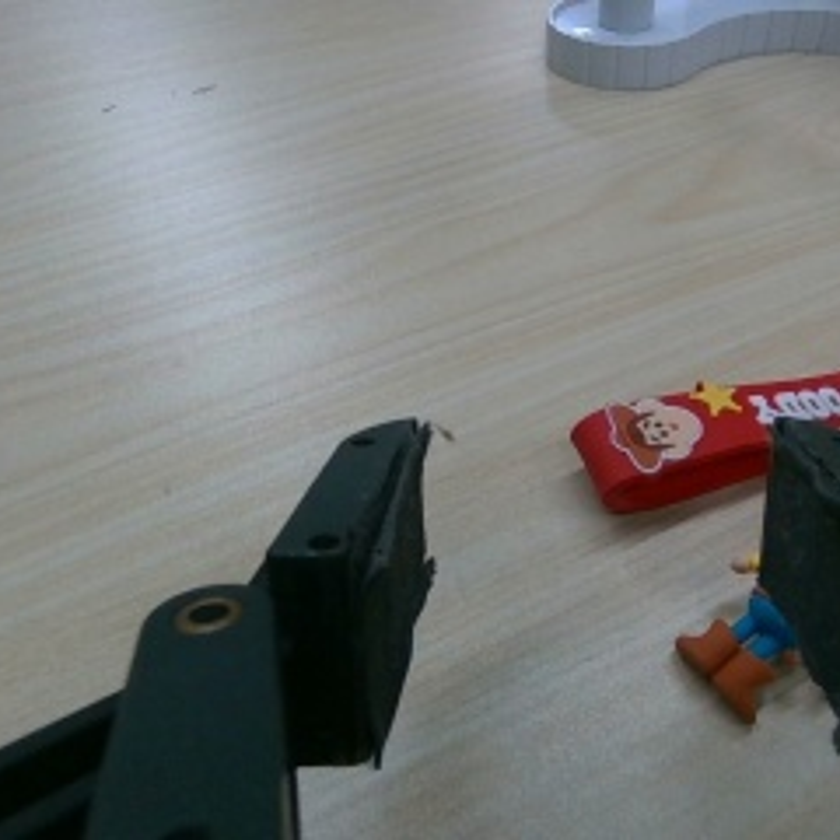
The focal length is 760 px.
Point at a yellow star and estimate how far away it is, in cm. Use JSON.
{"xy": [719, 393], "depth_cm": 14.7}
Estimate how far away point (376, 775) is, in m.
0.110
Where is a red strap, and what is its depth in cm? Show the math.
Position in the image: (677, 446)
Endpoints: (726, 388), (747, 476)
Size in the image = sqrt((747 - 726)^2 + (476 - 388)^2) = 90 px
True size ≈ 1.7 cm
Distance = focal length * true size / size in the image = 760 * 1.7 / 90 = 14.4 cm
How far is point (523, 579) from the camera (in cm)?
13.2
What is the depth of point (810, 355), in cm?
17.1
